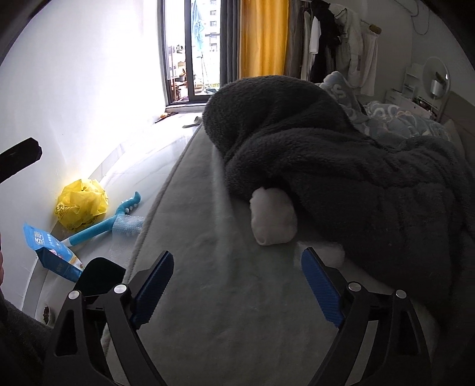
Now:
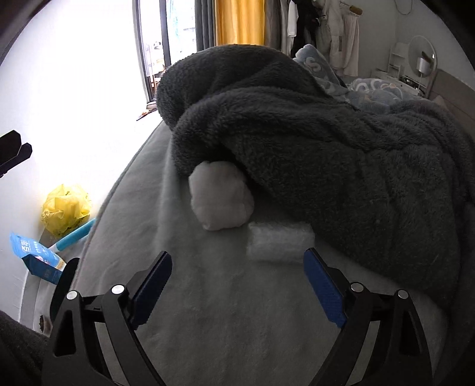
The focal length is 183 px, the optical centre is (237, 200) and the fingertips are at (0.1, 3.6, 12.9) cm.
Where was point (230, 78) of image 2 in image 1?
[284, 113]
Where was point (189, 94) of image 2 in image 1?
[246, 121]
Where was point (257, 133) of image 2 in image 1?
[313, 173]
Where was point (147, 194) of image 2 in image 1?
[200, 209]
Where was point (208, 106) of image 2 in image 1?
[275, 143]
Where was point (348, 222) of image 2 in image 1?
[368, 244]
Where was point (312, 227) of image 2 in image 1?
[343, 247]
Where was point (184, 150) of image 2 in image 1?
[244, 176]
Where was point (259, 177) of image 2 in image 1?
[311, 207]
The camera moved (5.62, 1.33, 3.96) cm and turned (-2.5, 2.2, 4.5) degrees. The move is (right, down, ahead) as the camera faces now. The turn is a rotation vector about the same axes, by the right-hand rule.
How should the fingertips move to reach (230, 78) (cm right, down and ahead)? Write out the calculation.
Same point in image 1: (284, 113)
Lens distortion: too large to triangulate
Depth ≈ 19.1 cm
Right of the camera ≈ -0.8 cm
Down from the camera ≈ -15.1 cm
Offset = (right, down, depth) − fingertips = (-0.8, -15.1, 19.1) − (0.1, 3.6, 12.9) = (-0.9, -18.7, 6.2) cm
Between the fingers? no
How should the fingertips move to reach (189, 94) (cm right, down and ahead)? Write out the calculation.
Same point in image 1: (246, 121)
Lens distortion: too large to triangulate
Depth ≈ 20.7 cm
Right of the camera ≈ -6.3 cm
Down from the camera ≈ -14.0 cm
Offset = (right, down, depth) − fingertips = (-6.3, -14.0, 20.7) − (0.1, 3.6, 12.9) = (-6.4, -17.6, 7.8) cm
Between the fingers? no
